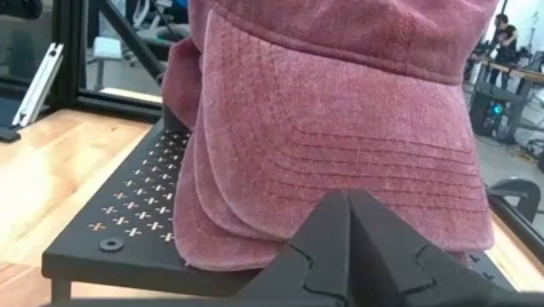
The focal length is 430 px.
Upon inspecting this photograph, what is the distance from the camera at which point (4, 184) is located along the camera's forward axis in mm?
491

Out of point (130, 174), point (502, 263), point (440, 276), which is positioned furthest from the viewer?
point (502, 263)

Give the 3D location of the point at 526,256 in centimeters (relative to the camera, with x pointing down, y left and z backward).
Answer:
(13.0, -32.0, -52.3)

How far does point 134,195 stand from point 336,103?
0.12 m

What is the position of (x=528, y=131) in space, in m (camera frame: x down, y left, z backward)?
(-0.243, -2.864, -4.584)

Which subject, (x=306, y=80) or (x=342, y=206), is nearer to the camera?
(x=342, y=206)

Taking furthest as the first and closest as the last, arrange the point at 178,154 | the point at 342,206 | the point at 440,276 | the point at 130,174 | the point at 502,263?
the point at 502,263, the point at 178,154, the point at 130,174, the point at 342,206, the point at 440,276

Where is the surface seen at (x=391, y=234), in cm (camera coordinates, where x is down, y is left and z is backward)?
(1.5, -2.2, -7.8)

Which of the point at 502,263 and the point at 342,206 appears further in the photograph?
the point at 502,263

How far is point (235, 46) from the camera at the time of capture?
193mm

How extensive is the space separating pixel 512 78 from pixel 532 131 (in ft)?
2.23

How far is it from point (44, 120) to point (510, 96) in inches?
202.78

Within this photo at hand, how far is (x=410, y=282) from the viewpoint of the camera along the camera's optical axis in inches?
2.44

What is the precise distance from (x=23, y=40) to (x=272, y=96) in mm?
1930

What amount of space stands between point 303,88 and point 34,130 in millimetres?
585

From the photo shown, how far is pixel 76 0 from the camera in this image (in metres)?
0.69

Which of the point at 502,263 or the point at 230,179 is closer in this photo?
the point at 230,179

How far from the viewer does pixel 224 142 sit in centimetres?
18.0

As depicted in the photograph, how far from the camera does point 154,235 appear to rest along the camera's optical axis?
202 millimetres

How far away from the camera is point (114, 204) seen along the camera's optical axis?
22.2 cm

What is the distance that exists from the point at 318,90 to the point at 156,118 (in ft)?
2.05

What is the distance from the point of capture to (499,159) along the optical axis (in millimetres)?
4097

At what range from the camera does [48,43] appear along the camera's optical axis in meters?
0.78
